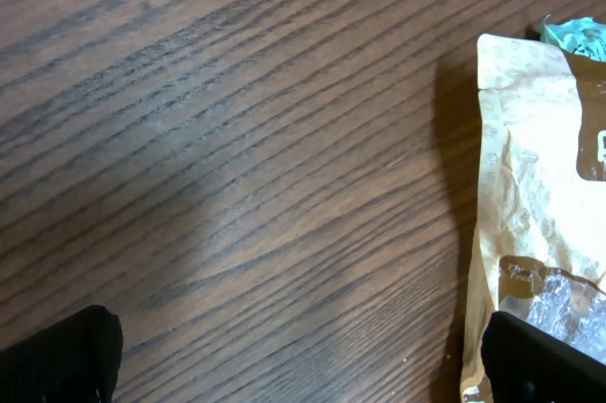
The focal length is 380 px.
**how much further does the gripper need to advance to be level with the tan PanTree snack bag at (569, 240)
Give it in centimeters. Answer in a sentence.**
The tan PanTree snack bag is 6.6 centimeters ahead.

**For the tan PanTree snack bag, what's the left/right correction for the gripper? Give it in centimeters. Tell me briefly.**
Best guess: 11.9 centimeters right.

